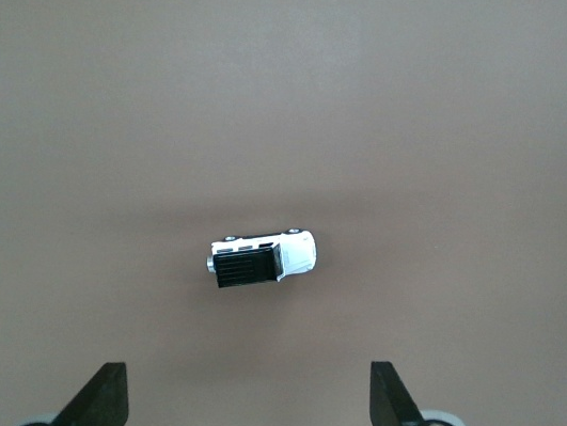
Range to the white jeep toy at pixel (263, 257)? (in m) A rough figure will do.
0.48m.
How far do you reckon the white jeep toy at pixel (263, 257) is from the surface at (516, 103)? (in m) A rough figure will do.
0.36m.
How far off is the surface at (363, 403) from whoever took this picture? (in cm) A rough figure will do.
58cm.
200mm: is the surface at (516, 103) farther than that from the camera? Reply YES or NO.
YES.
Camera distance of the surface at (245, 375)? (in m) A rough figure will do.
0.57m.
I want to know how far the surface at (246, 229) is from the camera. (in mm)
525mm.
